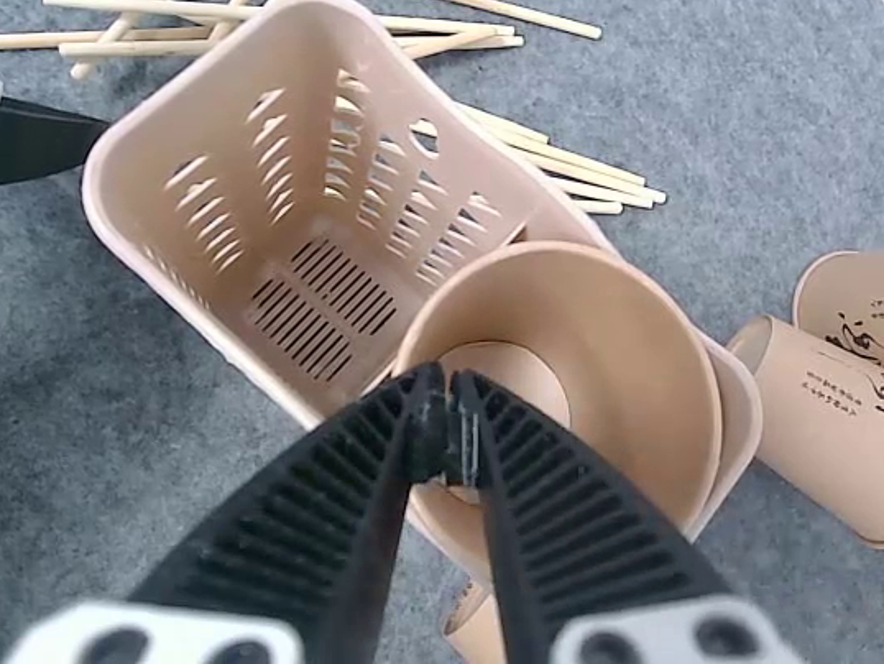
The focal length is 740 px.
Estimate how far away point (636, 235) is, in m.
0.360
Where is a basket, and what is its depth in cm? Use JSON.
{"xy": [322, 194], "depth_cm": 27.8}
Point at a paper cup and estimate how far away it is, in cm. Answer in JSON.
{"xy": [871, 442], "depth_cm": 29.5}
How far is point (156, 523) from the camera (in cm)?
27.5
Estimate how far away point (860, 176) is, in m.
0.402
